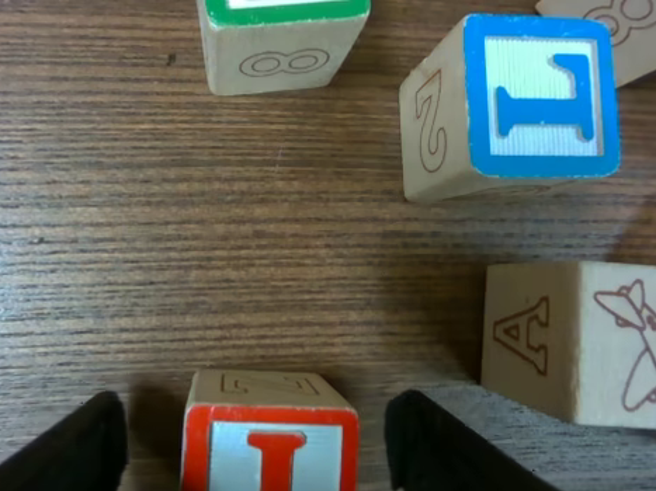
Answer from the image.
Reading the photo left to right like a line of English text, do you come to the blue-framed cube at (530,105) before or after the photo's centre? Format: JSON
Answer:
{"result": "after"}
In this photo, which edge of the green-topped cube at (281,42) faces toward the aeroplane at (600,344): left or right? Format: JSON
Answer:
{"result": "right"}
Pushing the green-topped cube at (281,42) in a straight line until it touches the blue-framed cube at (530,105): which way does the green-topped cube at (281,42) travel in the camera's view, right or left? Format: JSON
Answer:
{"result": "right"}
